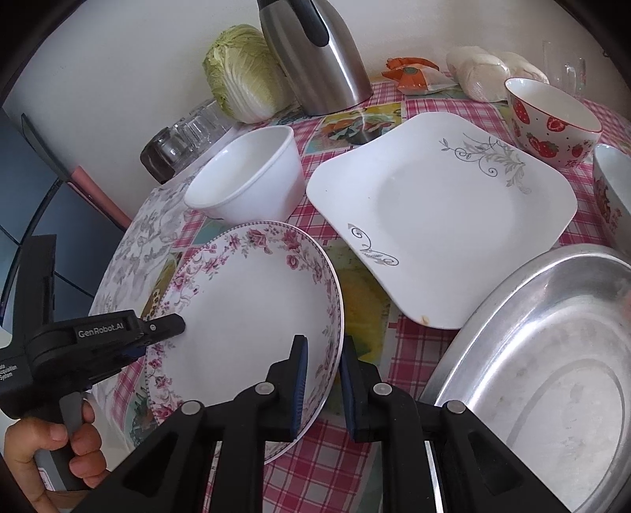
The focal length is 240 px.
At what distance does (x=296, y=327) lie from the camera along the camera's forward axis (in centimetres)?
15.3

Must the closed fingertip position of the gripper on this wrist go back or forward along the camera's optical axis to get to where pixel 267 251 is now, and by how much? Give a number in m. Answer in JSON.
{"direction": "forward", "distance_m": 0.053}

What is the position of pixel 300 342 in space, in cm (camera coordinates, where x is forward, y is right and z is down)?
(10.5, -0.9, 2.9)

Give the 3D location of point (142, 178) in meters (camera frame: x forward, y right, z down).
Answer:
(0.825, -0.819, -0.457)

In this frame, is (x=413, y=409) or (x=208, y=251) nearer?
(x=413, y=409)

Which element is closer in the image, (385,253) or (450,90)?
(385,253)

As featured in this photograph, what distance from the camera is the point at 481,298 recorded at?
0.319 feet

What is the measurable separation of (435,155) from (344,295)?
15.0 centimetres

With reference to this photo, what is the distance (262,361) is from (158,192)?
0.560 metres

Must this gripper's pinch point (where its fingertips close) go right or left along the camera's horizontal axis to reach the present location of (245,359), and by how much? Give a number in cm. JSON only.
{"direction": "left", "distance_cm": 5.3}

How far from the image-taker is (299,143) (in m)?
0.283

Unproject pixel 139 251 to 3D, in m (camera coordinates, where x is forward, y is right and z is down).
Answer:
(0.347, -0.327, -0.049)

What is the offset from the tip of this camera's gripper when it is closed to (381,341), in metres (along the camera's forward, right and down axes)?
(0.006, 0.035, 0.000)

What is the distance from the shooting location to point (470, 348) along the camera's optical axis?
0.085m

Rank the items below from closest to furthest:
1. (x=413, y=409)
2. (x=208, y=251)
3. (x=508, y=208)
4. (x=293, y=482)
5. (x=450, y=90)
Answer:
(x=413, y=409), (x=293, y=482), (x=508, y=208), (x=208, y=251), (x=450, y=90)

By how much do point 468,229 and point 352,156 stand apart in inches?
4.40

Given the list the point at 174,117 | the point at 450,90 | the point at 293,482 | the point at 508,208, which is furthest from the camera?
the point at 174,117

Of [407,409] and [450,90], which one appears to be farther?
[450,90]

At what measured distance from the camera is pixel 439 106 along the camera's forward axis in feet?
0.741

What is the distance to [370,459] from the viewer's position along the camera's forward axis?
0.103m

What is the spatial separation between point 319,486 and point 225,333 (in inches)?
5.10

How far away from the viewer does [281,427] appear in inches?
2.44

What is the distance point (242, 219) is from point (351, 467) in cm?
19.1

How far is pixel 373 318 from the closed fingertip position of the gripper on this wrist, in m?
0.037

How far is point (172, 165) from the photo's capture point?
0.444 metres

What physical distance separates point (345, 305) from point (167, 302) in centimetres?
16.3

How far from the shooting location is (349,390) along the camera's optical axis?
0.080 metres
